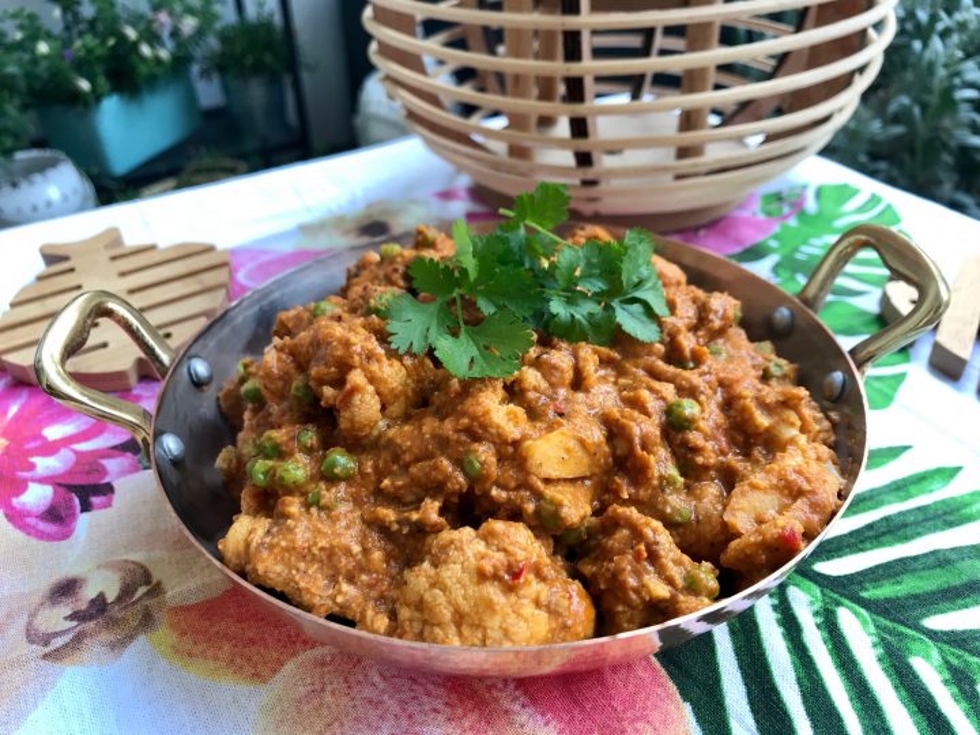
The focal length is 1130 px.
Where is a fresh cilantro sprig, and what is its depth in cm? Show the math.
Pixel: (524, 290)
Opposite edges: (385, 315), (652, 266)
Size in the image = √((652 − 385)² + (315 − 266)²) = 271 px
True size ≈ 7.5 cm
Depth = focal length × true size / size in the image = 1130 × 7.5 / 271 = 31.3 cm
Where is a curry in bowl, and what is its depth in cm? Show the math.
Pixel: (517, 459)
Opposite edges: (218, 459), (833, 459)
Size in the image = 833 − 218 = 615 px
True size ≈ 15.9 cm
Depth = focal length × true size / size in the image = 1130 × 15.9 / 615 = 29.2 cm
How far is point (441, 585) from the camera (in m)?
0.27
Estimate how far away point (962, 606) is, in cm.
30.6
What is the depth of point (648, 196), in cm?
43.1
